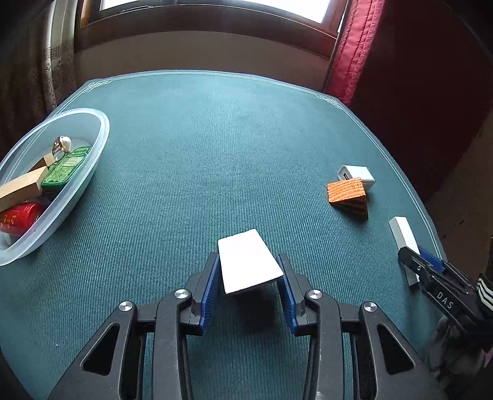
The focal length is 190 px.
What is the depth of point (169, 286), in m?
0.111
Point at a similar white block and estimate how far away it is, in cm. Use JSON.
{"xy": [348, 171], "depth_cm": 20.1}
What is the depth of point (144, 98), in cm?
25.2
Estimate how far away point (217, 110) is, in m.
0.255
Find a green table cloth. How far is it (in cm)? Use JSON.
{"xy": [206, 157], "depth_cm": 18.9}
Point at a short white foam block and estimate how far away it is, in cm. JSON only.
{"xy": [249, 264], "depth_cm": 10.3}
